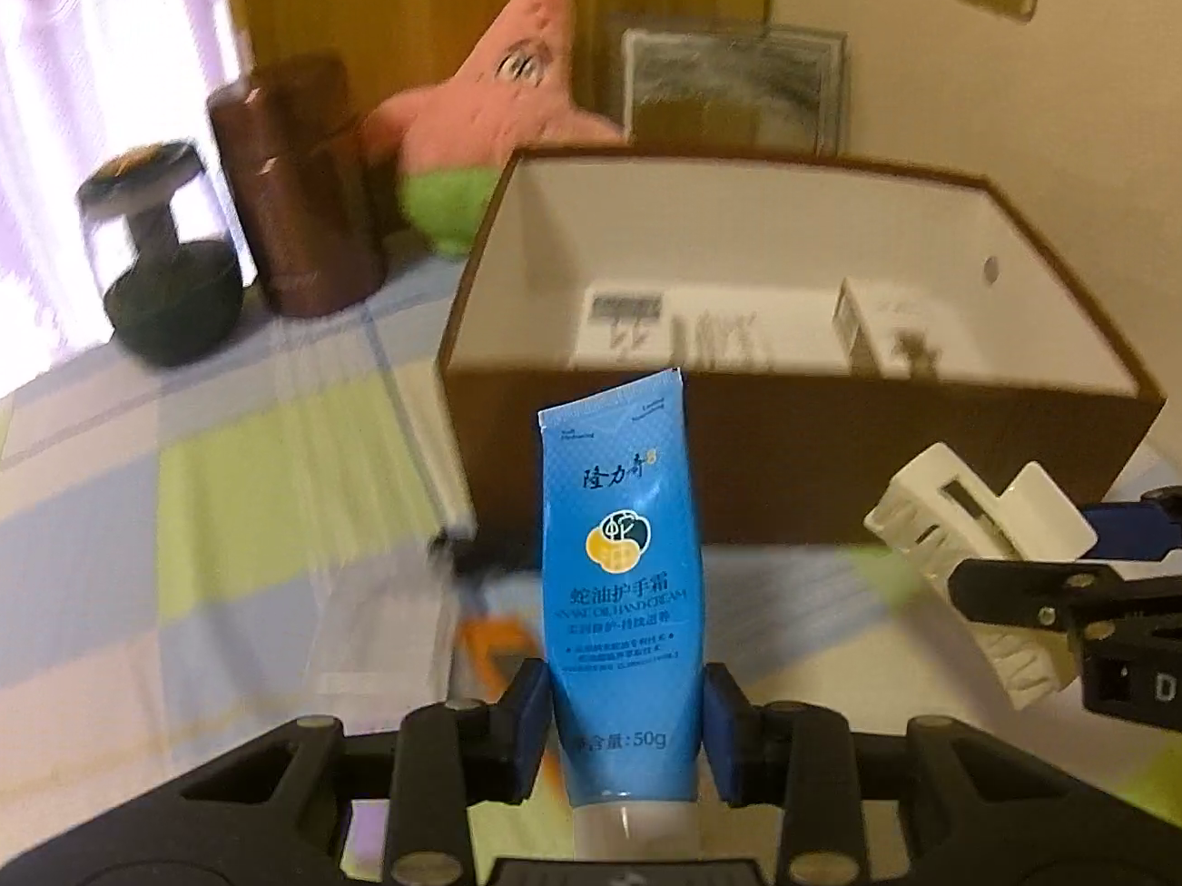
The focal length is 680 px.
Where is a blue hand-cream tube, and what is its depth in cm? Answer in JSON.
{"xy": [619, 590], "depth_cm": 15.8}
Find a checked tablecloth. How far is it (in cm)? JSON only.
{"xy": [192, 517], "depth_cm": 34.6}
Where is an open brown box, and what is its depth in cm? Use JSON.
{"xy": [792, 454], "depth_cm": 28.2}
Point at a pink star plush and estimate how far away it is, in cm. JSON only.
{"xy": [501, 118], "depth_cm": 42.4}
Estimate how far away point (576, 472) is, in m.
0.174
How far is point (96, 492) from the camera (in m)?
0.354
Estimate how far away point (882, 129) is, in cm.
52.1
